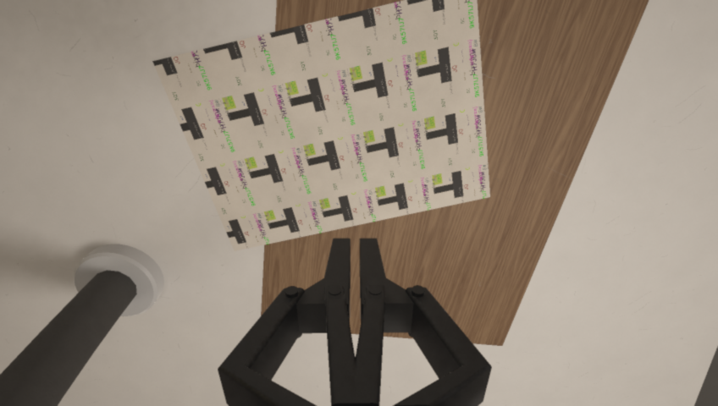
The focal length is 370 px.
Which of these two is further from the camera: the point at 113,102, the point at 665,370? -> the point at 665,370
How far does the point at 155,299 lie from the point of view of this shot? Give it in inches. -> 16.7 in
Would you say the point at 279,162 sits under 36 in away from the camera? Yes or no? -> yes
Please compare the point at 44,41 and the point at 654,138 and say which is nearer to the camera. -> the point at 44,41
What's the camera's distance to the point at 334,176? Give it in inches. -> 15.3 in
